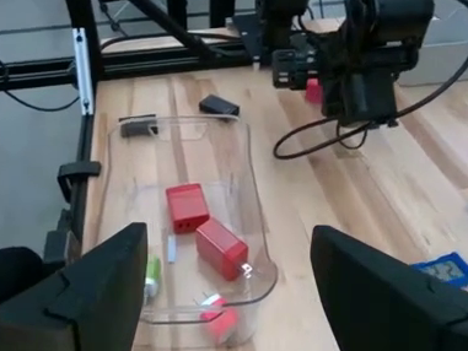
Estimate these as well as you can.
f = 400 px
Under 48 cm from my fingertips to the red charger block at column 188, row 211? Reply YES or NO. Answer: YES.
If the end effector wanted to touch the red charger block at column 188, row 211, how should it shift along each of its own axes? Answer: Left by 1.6 cm / down by 15.9 cm / forward by 34.4 cm.
